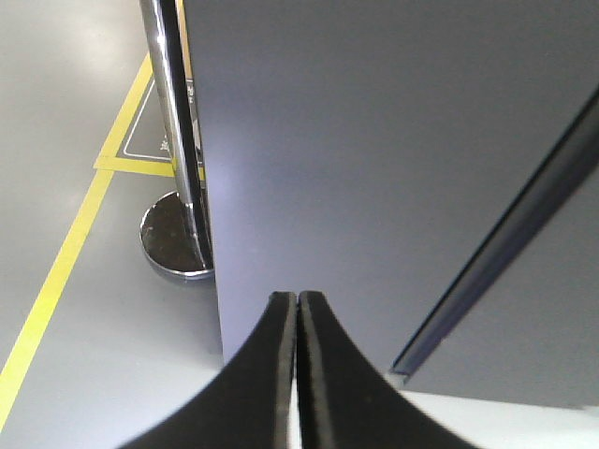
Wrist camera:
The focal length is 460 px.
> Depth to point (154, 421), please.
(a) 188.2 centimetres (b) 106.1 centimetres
(b)
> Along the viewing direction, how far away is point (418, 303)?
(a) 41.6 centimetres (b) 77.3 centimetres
(b)
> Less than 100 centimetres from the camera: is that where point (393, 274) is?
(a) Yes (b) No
(a)
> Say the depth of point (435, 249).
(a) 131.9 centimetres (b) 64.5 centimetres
(b)
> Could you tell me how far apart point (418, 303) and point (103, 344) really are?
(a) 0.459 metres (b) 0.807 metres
(b)
